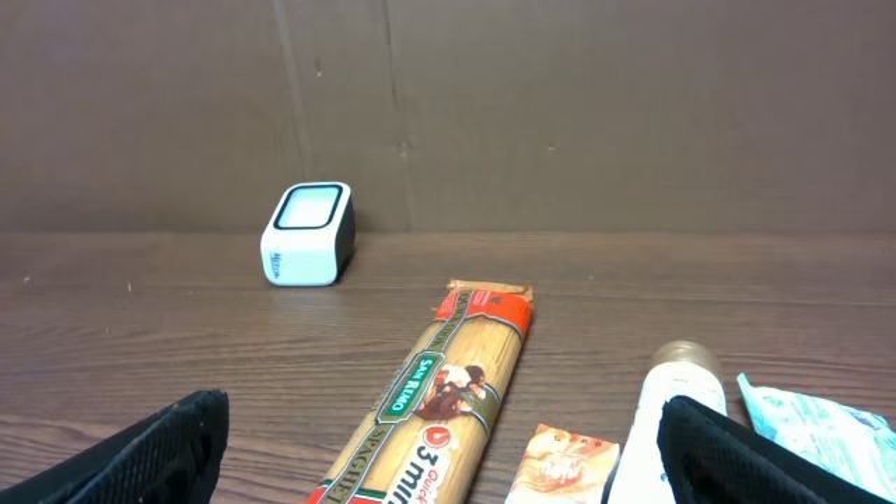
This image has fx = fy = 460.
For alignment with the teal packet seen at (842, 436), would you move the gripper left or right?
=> right
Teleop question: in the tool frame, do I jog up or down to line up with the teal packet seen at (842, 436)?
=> down
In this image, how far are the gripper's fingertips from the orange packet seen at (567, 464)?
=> approximately 0.199 m
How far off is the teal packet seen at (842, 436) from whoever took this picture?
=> approximately 0.268 m
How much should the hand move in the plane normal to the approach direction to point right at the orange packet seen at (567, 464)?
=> right: 0.070 m / down: 0.148 m
